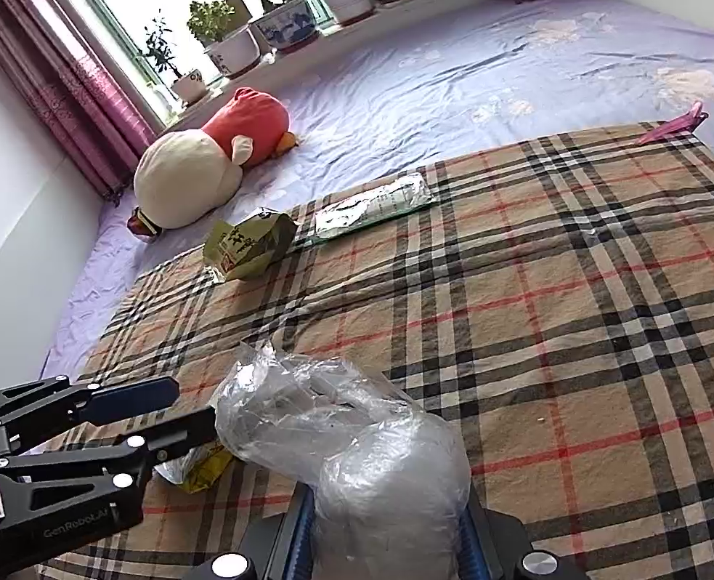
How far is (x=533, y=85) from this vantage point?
37.25 inches

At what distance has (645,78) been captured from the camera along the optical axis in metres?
0.799

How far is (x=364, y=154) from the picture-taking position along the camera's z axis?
1.001 m

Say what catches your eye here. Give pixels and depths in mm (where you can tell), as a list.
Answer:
- pink clip [676,123]: 268 mm
- crumpled clear plastic bag [360,472]
- cloth [643,363]: 153 mm
- yellow-green wrapper [251,243]: 322 mm
- clear green-printed wrapper [375,206]

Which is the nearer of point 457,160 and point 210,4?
point 457,160

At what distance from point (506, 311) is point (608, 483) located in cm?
9.9

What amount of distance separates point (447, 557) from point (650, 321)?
0.470 ft

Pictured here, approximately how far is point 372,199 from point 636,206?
0.600 ft

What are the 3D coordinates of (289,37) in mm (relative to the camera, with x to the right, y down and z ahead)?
(-269, -982, 1516)

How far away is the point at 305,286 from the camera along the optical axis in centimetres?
30.0

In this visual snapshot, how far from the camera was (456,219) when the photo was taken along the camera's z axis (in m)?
0.283

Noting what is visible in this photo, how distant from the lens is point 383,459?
90 millimetres

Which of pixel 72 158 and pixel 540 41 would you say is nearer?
pixel 540 41

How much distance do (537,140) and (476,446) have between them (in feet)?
0.853

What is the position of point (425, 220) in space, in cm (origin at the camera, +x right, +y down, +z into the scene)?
(4.5, -4.7, 29.7)

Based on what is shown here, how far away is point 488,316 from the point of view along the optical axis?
210mm

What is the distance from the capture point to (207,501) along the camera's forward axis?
0.660ft

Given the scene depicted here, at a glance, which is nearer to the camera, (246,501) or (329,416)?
(329,416)
